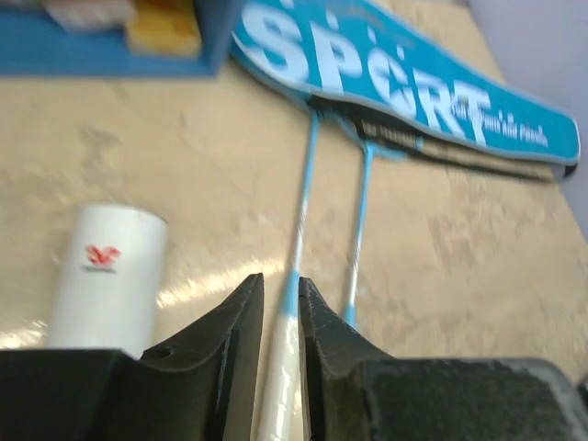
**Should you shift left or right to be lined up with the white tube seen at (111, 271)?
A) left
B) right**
A

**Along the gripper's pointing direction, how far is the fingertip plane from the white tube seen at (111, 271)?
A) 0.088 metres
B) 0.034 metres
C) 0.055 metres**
C

